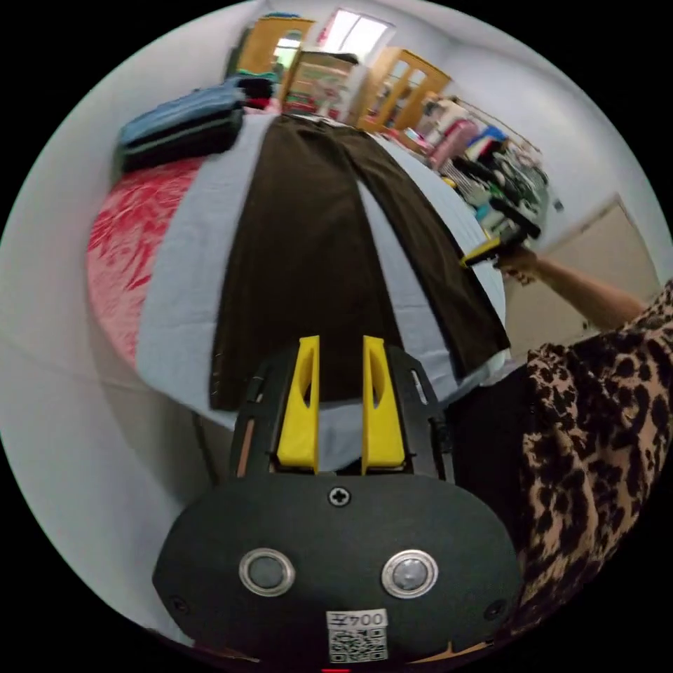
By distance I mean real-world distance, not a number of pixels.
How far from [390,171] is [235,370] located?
0.779 m

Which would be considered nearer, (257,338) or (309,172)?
(257,338)

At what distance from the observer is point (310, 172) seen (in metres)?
0.399

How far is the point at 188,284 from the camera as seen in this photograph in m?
0.232

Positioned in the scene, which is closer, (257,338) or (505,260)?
(257,338)

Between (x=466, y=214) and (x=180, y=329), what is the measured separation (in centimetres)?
106.4

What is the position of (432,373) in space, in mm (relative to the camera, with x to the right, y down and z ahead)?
(161, 53, 322)

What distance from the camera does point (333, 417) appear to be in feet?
0.801

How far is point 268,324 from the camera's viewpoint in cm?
25.6

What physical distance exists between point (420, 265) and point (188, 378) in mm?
460

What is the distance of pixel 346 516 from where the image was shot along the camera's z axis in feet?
0.135

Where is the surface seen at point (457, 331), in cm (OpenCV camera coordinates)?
(24.3, -2.4, 36.7)

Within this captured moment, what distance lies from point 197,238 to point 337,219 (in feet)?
0.890

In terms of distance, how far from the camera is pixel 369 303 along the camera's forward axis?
0.316 metres

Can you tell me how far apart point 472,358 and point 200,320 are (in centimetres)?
48.8

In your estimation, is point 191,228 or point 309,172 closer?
point 191,228

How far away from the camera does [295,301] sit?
0.914 ft

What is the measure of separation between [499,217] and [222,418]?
2.492 meters

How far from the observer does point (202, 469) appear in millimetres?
684

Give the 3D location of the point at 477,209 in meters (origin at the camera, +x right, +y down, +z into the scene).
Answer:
(1.317, -1.272, 1.367)

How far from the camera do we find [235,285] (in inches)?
10.09
